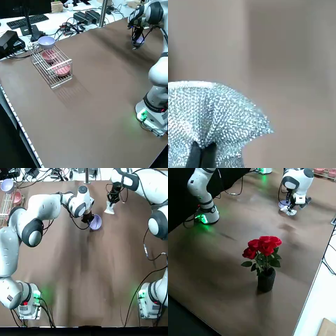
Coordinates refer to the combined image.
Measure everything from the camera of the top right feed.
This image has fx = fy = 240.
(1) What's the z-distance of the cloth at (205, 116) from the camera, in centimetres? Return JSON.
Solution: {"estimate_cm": 14.2}
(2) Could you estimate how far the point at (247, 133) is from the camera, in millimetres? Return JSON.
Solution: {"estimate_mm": 147}
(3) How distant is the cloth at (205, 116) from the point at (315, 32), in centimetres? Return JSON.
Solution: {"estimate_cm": 15.5}
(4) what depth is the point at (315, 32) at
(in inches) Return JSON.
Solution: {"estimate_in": 9.7}
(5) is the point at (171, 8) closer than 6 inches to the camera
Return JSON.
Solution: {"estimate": false}
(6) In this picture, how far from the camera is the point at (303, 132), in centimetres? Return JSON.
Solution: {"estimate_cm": 29.7}
